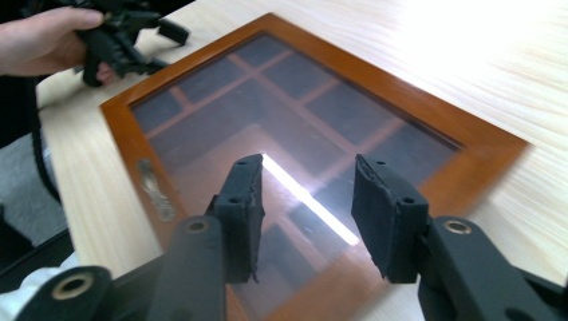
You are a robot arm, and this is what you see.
Are the camera and the front-edge latch at pixel 156,191 more than 4 inches apart?
yep

Can you tell if the spot at 292,84 is more than 15 inches away from the camera?
nope

depth of the spot at 457,34
Answer in inches. No need to be exact.
roughly 13 inches

How far does the spot at 539,222 lie from the point of view of this shot, in inches? No need to be exact.
roughly 8 inches

Tell me the distance between the camera and the spot at 127,67. Answer in inches. No need to be exact.
roughly 12 inches

does the camera sit more than 20 inches from the spot at 35,36
nope

